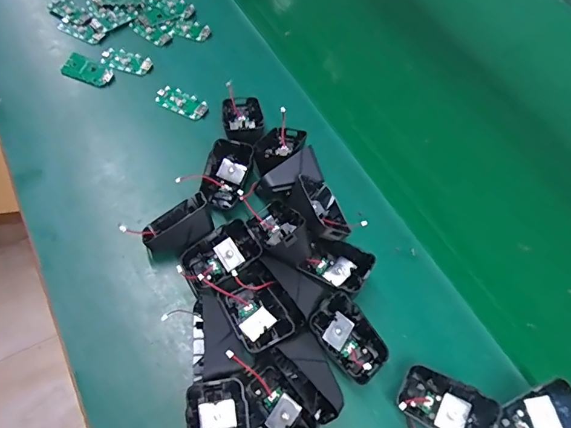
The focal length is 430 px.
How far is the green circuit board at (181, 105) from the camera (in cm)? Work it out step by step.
Opposite edges: (157, 91), (206, 113)
True span ≈ 6.5 cm
Apparent span = √((206 − 157)² + (113 − 91)²) = 54 px
Depth = focal length × true span ÷ apparent span = 430 × 6.5 ÷ 54 = 51.8 cm
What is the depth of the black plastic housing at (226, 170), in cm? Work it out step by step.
Opposite edges: (237, 141), (217, 209)
True span ≈ 7.1 cm
Apparent span = √((237 − 217)² + (209 − 141)²) = 71 px
Depth = focal length × true span ÷ apparent span = 430 × 7.1 ÷ 71 = 43.0 cm
